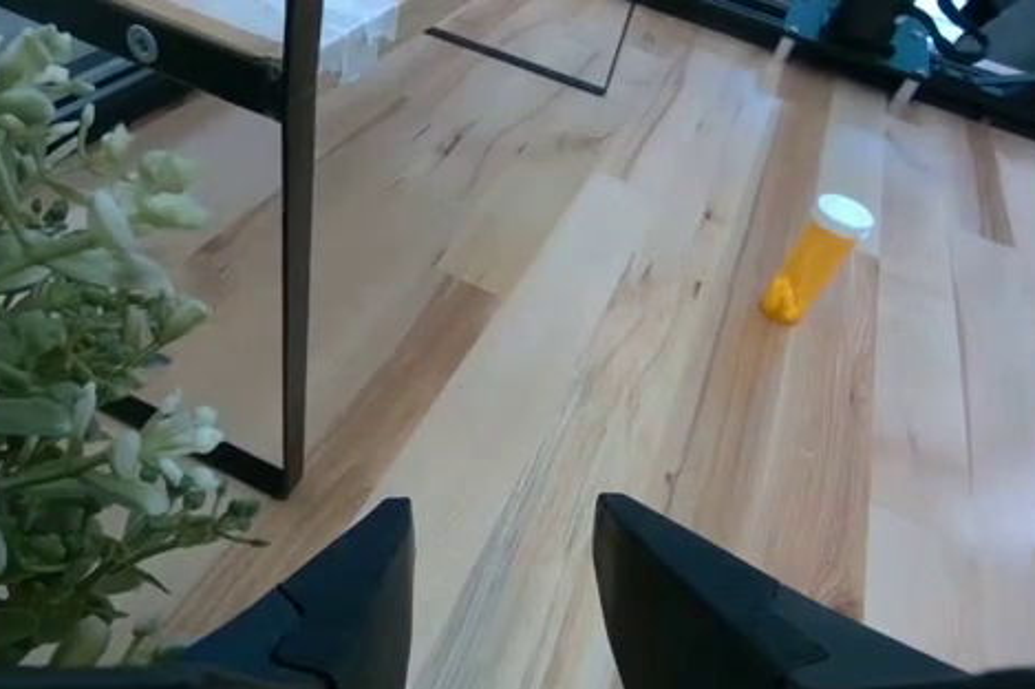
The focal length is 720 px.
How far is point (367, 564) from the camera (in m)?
0.081
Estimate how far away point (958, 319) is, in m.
0.395
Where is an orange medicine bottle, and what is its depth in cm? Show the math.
Position in the image: (839, 224)
Edges: (785, 320), (852, 199)
Size in the image = √((852 - 785)² + (320 - 199)²) = 138 px
Physical size ≈ 6.4 cm
Distance from the camera = focal length · physical size / size in the image = 720 · 6.4 / 138 = 33.4 cm
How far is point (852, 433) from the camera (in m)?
0.318
